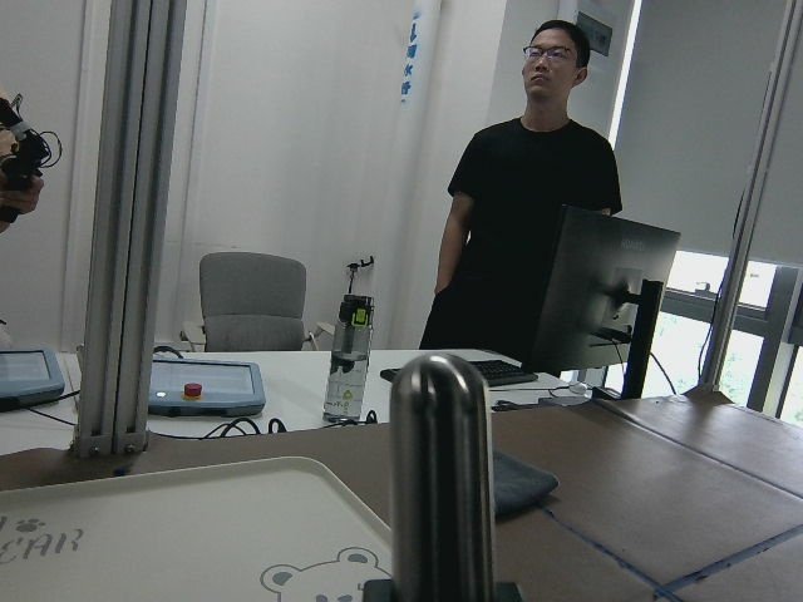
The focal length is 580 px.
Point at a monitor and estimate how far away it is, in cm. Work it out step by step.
Location: (611, 262)
Opposite edges: (583, 367), (620, 219)
Apparent span = √((620 − 583)² + (367 − 219)²) = 153 px
Physical span ≈ 31.4 cm
Distance = focal length × physical span ÷ apparent span = 580 × 31.4 ÷ 153 = 119.0 cm
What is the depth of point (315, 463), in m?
0.63
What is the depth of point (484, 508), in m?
0.12
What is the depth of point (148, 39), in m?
0.54
